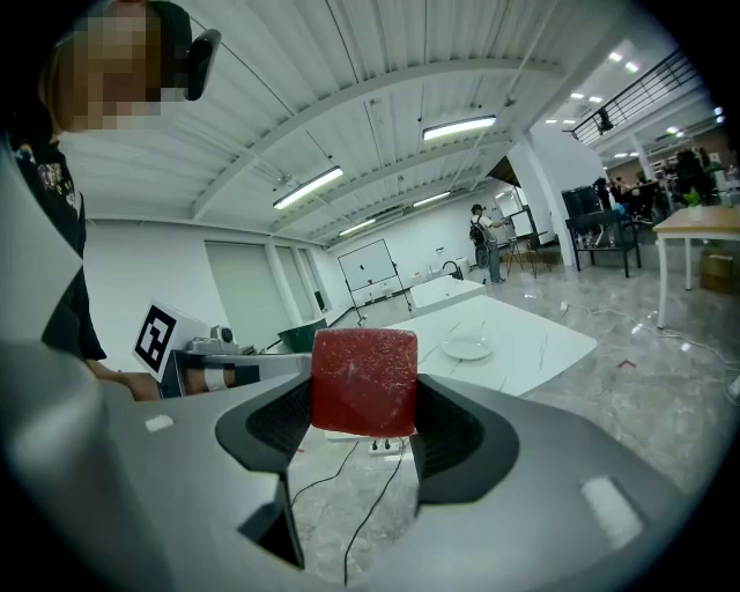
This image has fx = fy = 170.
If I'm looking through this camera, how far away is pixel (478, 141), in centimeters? approximately 233.9 cm
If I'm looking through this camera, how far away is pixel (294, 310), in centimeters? approximately 394.6 cm
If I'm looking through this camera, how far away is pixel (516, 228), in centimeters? approximately 255.6 cm
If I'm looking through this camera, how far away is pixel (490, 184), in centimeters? approximately 441.6 cm
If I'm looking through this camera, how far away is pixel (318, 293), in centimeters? approximately 519.6 cm
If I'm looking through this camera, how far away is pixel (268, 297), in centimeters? approximately 349.8 cm
